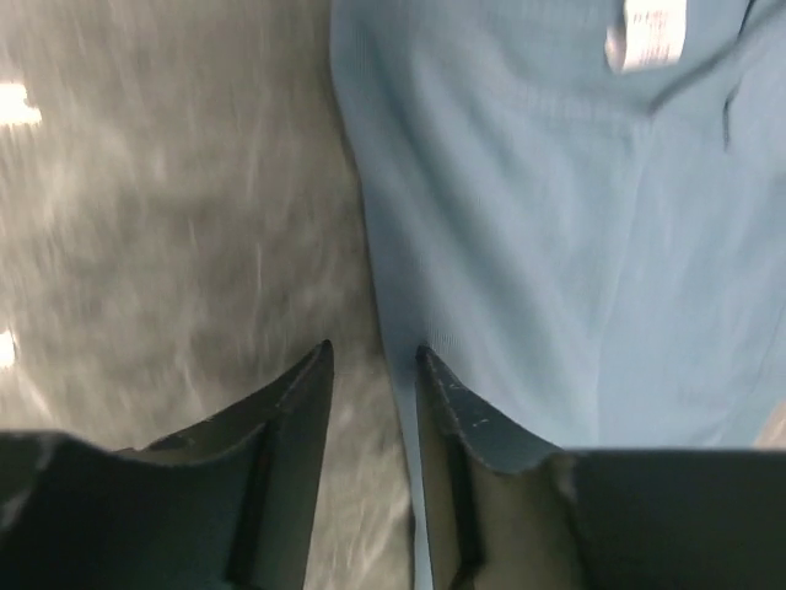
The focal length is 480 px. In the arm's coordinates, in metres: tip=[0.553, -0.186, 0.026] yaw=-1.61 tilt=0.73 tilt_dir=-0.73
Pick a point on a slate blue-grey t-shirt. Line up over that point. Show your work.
Slate blue-grey t-shirt: pixel (577, 218)
Going straight down, the gripper lands at: (359, 343)
Error right in the image ~ 0.092 m
Error up in the image ~ 0.034 m
Image right, in the arm's axes = (cos(yaw), sin(yaw)) = (cos(-1.61), sin(-1.61)) = (-0.039, -0.999)
Image up, in the arm's axes = (-sin(yaw), cos(yaw)) = (0.999, -0.039)
Move = error right * image right + error up * image up = 0.092 * (-0.039, -0.999) + 0.034 * (0.999, -0.039) = (0.030, -0.093) m
New position = tip + move = (0.553, -0.186) + (0.030, -0.093) = (0.583, -0.279) m
Length of the move = sqrt(0.030**2 + (-0.093)**2) = 0.098 m
Lined up before the move (within 0.02 m)? 0.098 >= 0.02, so no
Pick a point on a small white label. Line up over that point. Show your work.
Small white label: pixel (651, 39)
Going straight down, the gripper lands at: (359, 343)
Error right in the image ~ 0.096 m
Error up in the image ~ 0.094 m
Image right, in the arm's axes = (cos(yaw), sin(yaw)) = (cos(-1.61), sin(-1.61)) = (-0.039, -0.999)
Image up, in the arm's axes = (-sin(yaw), cos(yaw)) = (0.999, -0.039)
Move = error right * image right + error up * image up = 0.096 * (-0.039, -0.999) + 0.094 * (0.999, -0.039) = (0.090, -0.100) m
New position = tip + move = (0.553, -0.186) + (0.090, -0.100) = (0.643, -0.286) m
Length of the move = sqrt(0.090**2 + (-0.100)**2) = 0.135 m
Lined up before the move (within 0.02 m)? 0.135 >= 0.02, so no
